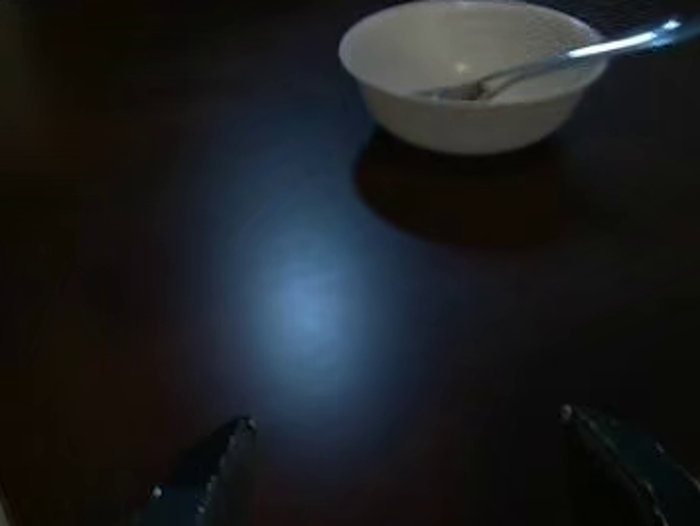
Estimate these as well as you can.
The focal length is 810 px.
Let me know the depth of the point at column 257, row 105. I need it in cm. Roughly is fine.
~49cm.

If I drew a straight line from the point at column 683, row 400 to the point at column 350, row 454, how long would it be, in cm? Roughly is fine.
~13cm.

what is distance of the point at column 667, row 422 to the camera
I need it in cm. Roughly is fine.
~29cm.

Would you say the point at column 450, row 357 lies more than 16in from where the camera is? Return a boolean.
False

